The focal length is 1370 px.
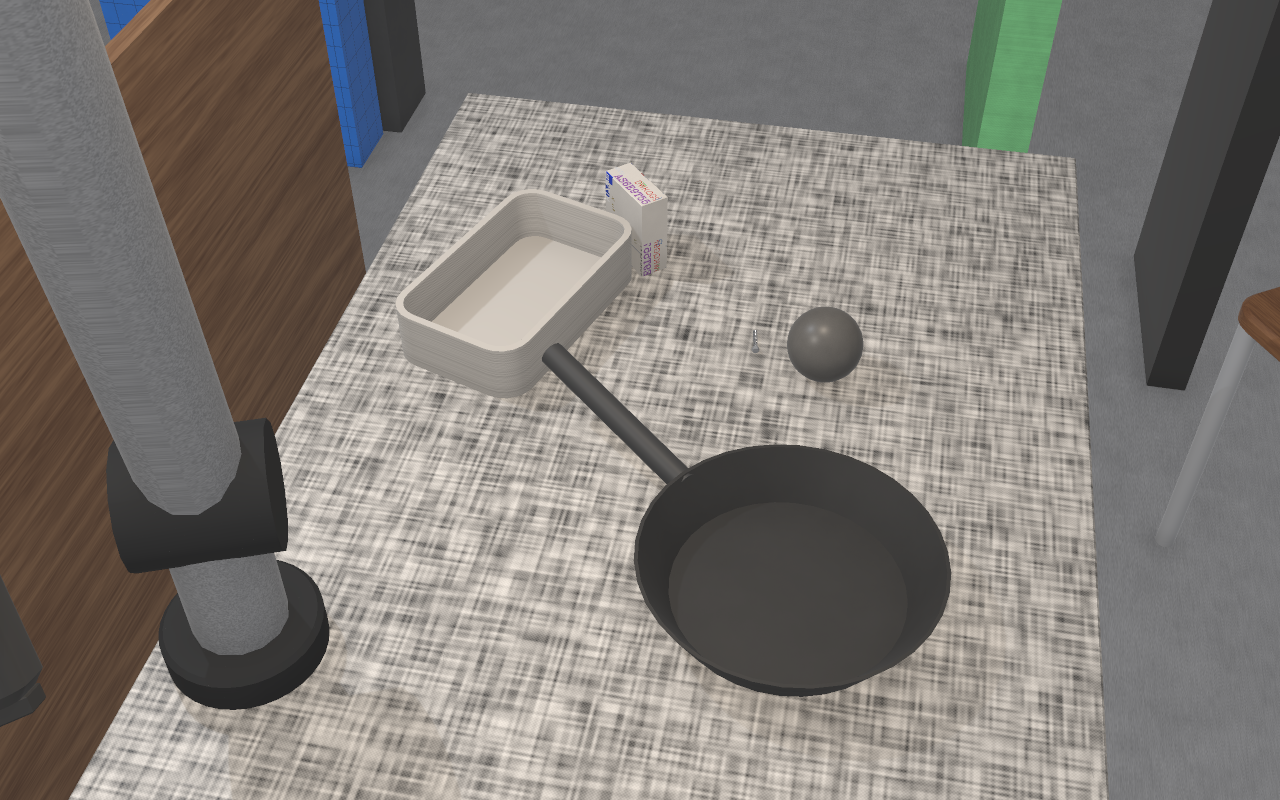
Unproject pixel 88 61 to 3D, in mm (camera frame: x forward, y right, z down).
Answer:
(617, -249, -153)

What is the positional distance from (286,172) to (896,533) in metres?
0.855

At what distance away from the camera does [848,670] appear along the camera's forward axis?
1011mm

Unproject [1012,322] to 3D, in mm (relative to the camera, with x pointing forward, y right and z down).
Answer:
(1308, 357, -74)

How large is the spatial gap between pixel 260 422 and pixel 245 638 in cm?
17.0

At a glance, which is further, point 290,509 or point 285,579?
point 290,509

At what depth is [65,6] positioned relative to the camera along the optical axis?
0.591 metres

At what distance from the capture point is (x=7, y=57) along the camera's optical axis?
0.586m

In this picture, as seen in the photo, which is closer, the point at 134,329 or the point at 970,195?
the point at 134,329

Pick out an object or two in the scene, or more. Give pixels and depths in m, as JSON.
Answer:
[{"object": "ball", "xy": [825, 344], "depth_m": 1.199}, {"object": "bin", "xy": [515, 291], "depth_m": 1.338}]

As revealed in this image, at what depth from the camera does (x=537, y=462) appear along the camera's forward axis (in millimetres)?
1173

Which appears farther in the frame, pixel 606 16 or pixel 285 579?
pixel 606 16

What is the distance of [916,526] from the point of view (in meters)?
1.075

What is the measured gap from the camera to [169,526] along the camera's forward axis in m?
0.874

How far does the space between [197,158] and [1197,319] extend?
1615mm

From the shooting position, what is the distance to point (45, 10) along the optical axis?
22.94 inches

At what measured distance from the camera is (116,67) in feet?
3.904

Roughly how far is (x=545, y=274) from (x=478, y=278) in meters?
0.066
